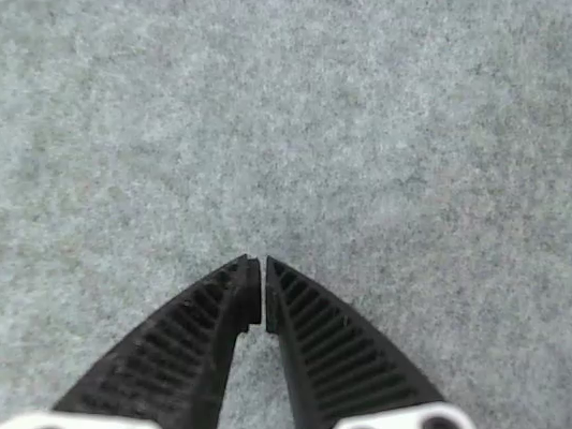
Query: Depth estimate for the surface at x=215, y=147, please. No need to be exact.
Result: approx. 5in
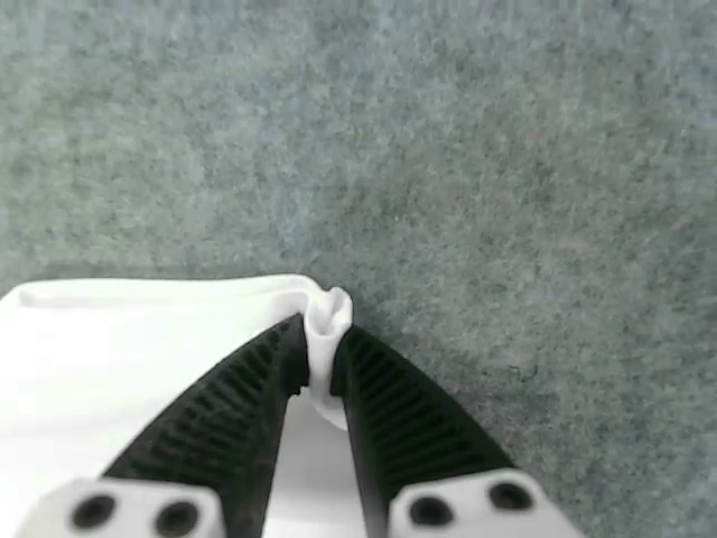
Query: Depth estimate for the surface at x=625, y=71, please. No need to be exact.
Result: approx. 4in
